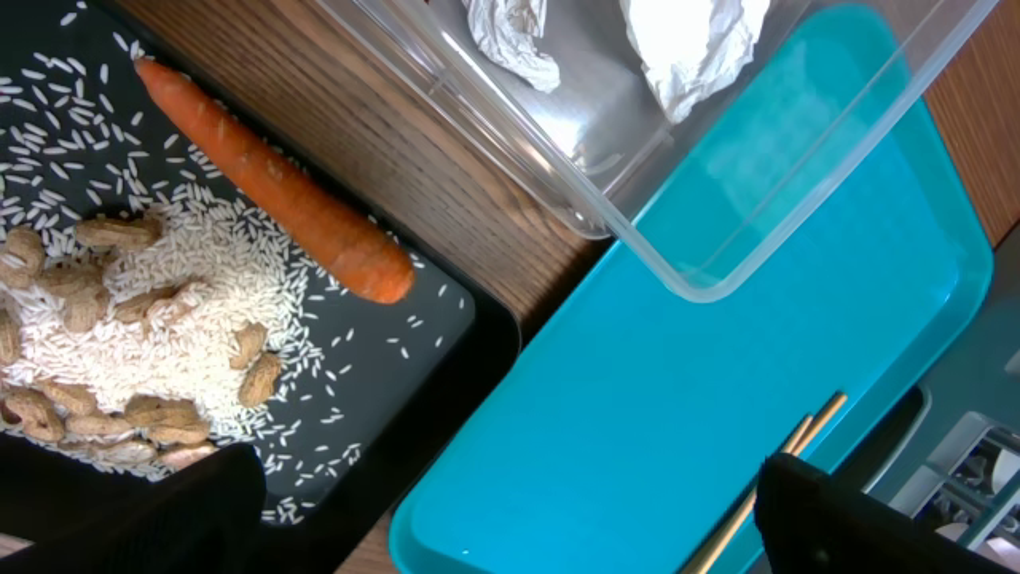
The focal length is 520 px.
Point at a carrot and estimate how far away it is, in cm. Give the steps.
Location: (330, 230)
Edge pixels: (252, 199), (285, 161)
Apparent size = sqrt((285 - 252)**2 + (199 - 161)**2) = 50 px
True size ~ 2.0 cm
Distance = focal length * true size / apparent size = 520 * 2.0 / 50 = 20.8 cm
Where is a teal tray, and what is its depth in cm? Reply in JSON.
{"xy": [590, 477], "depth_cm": 34.1}
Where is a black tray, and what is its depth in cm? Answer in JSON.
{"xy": [54, 491], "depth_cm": 22.5}
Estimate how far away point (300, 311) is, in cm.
23.9
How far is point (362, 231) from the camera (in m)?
0.216
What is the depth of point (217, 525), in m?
0.082
